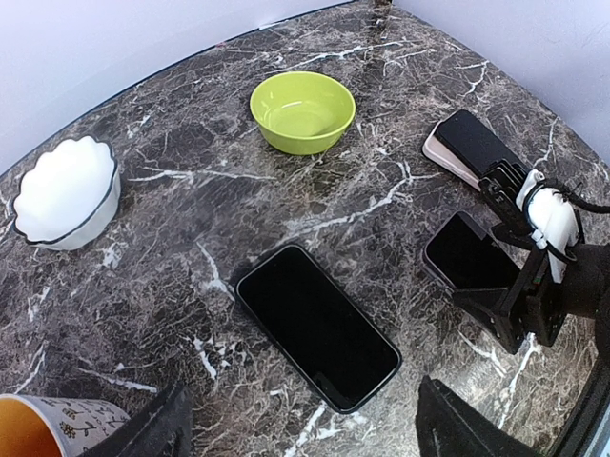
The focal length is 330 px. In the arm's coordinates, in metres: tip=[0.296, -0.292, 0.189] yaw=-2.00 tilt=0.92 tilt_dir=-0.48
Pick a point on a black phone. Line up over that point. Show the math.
Black phone: at (317, 326)
Where the gripper would land: (291, 398)
Offset right in the image: about 0.023 m
Offset up in the image: about 0.061 m
Image right, in the arm's axes = (cos(yaw), sin(yaw)) = (cos(-2.00), sin(-2.00)) = (-0.416, -0.909)
Image up, in the arm's axes = (-sin(yaw), cos(yaw)) = (0.909, -0.416)
Move = offset right * image right + offset up * image up = 0.023 * (-0.416, -0.909) + 0.061 * (0.909, -0.416) = (0.046, -0.046) m
New position = tip + move = (0.296, -0.292) + (0.046, -0.046) = (0.342, -0.338) m
Distance to move = sqrt(0.046^2 + (-0.046)^2) = 0.065 m
Lined up already (within 0.02 m)? 0.065 >= 0.02, so no
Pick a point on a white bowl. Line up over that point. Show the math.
White bowl: at (67, 190)
Where the gripper would land: (291, 398)
Offset right in the image: about -0.266 m
Offset up in the image: about 0.198 m
Image right, in the arm's axes = (cos(yaw), sin(yaw)) = (cos(-2.00), sin(-2.00)) = (-0.416, -0.909)
Image up, in the arm's axes = (-sin(yaw), cos(yaw)) = (0.909, -0.416)
Move = offset right * image right + offset up * image up = -0.266 * (-0.416, -0.909) + 0.198 * (0.909, -0.416) = (0.291, 0.159) m
New position = tip + move = (0.296, -0.292) + (0.291, 0.159) = (0.587, -0.133) m
Distance to move = sqrt(0.291^2 + 0.159^2) = 0.332 m
Lined up already (within 0.02 m)? 0.332 >= 0.02, so no
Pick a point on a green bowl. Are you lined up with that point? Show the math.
Green bowl: at (303, 112)
Where the gripper would land: (291, 398)
Offset right in the image: about 0.014 m
Offset up in the image: about 0.306 m
Image right, in the arm's axes = (cos(yaw), sin(yaw)) = (cos(-2.00), sin(-2.00)) = (-0.416, -0.909)
Image up, in the arm's axes = (-sin(yaw), cos(yaw)) = (0.909, -0.416)
Move = offset right * image right + offset up * image up = 0.014 * (-0.416, -0.909) + 0.306 * (0.909, -0.416) = (0.272, -0.140) m
New position = tip + move = (0.296, -0.292) + (0.272, -0.140) = (0.568, -0.432) m
Distance to move = sqrt(0.272^2 + (-0.140)^2) = 0.306 m
Lined up (within 0.02 m)? 0.306 >= 0.02, so no
